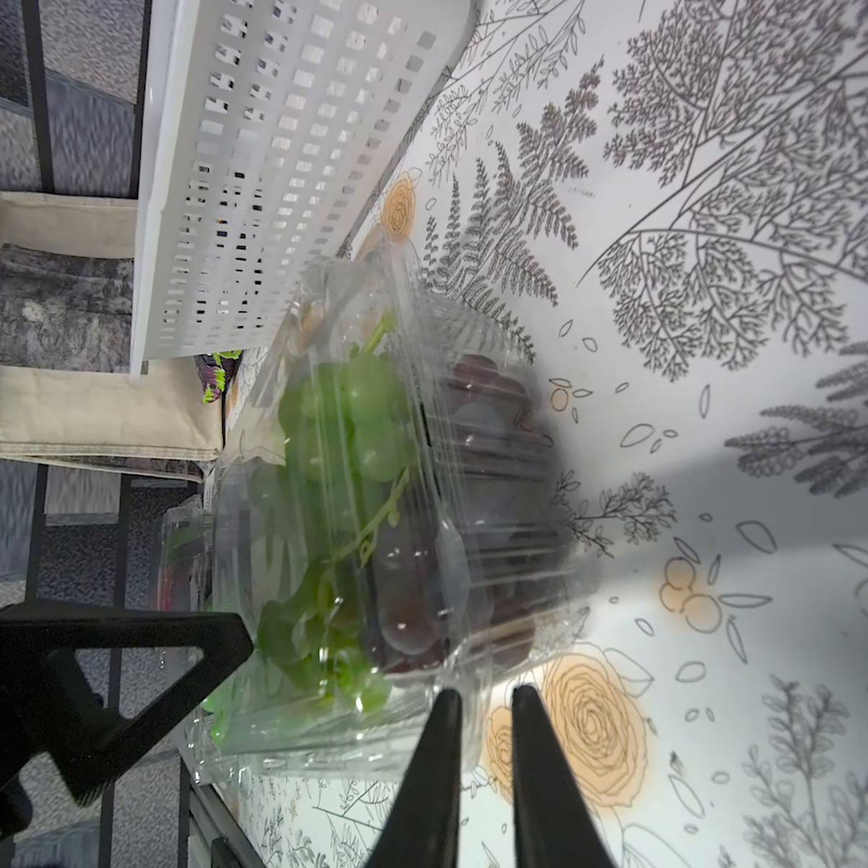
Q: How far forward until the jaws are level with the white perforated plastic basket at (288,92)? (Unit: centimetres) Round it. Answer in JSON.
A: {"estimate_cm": 17}
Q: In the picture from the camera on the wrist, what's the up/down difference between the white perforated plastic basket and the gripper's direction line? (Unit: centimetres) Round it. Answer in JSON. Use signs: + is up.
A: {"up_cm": 12}
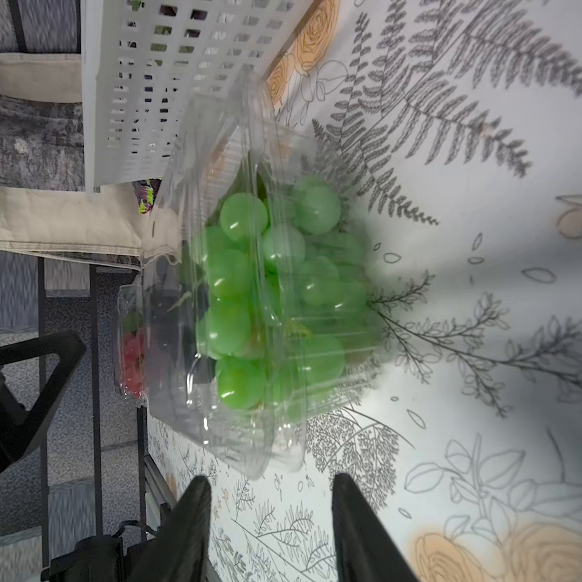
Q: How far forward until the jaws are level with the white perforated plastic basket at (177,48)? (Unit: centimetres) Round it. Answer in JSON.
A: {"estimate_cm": 15}
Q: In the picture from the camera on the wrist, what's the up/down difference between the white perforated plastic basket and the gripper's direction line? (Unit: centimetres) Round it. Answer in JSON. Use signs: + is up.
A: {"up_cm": 12}
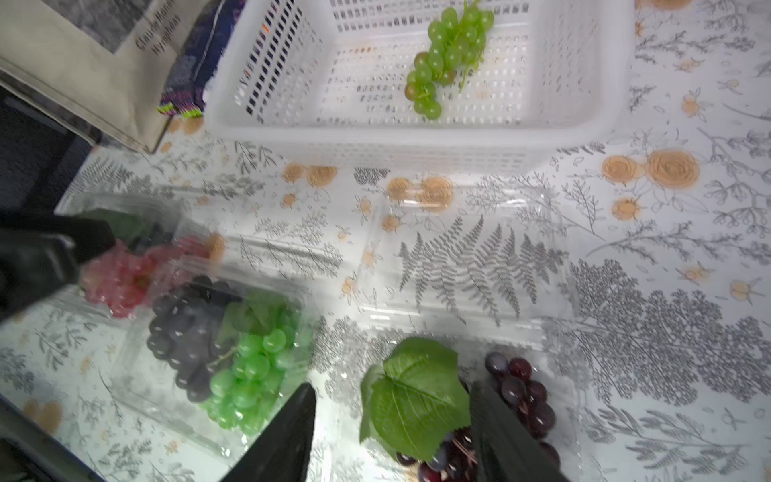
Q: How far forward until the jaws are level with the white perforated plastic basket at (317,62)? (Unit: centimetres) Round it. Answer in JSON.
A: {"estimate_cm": 37}
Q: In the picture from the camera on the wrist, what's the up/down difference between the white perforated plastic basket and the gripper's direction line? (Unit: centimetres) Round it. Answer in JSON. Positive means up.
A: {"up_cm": 13}
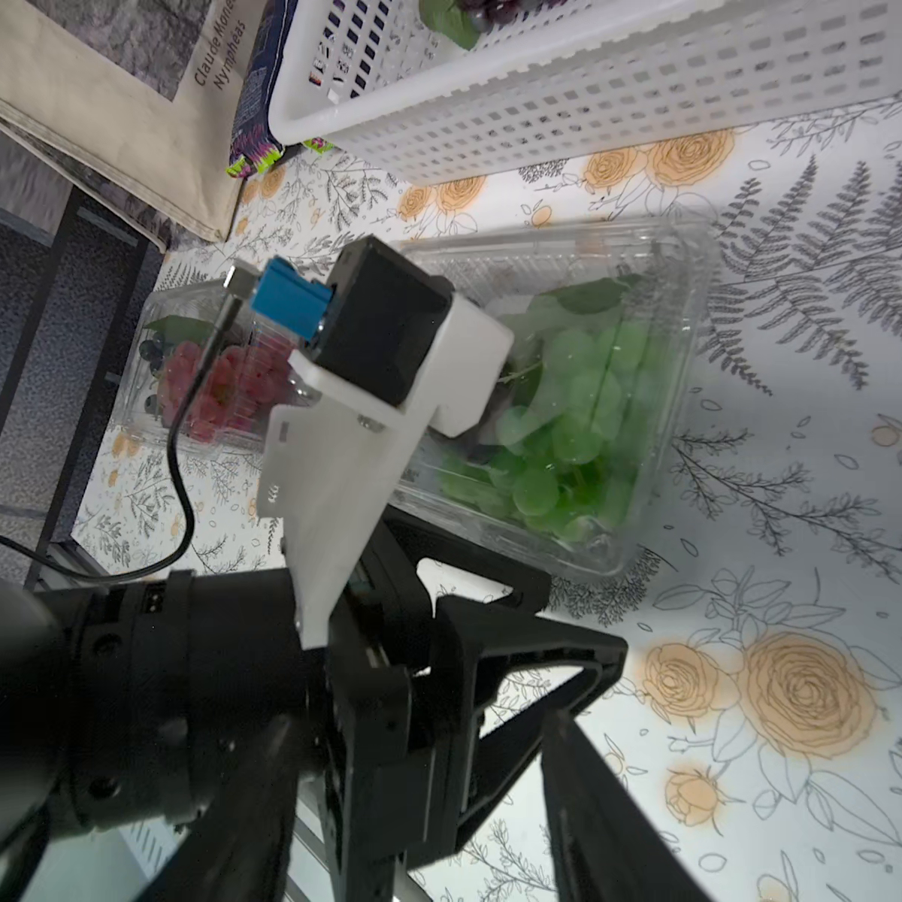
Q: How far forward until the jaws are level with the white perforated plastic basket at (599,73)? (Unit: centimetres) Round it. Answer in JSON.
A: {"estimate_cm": 20}
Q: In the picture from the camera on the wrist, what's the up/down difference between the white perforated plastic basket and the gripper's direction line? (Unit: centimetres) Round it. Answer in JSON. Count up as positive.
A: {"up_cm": 13}
